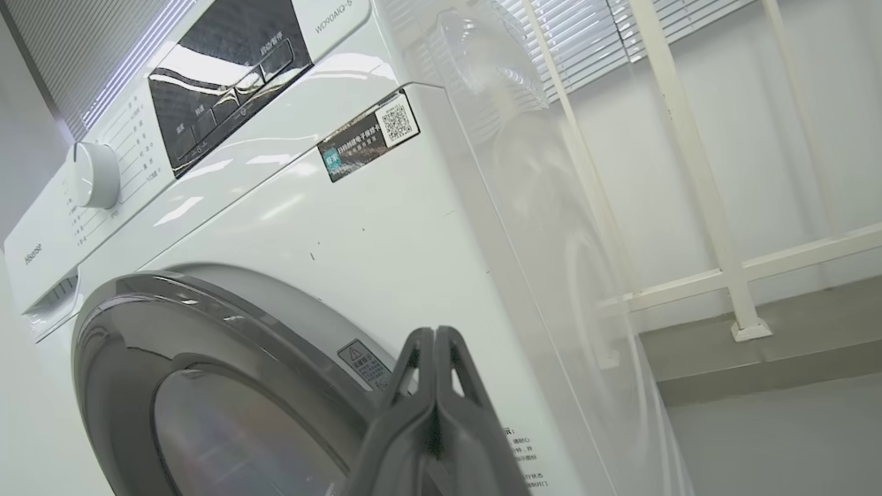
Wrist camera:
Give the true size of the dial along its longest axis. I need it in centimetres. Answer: 5.2 centimeters
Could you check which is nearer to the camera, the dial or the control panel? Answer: The control panel
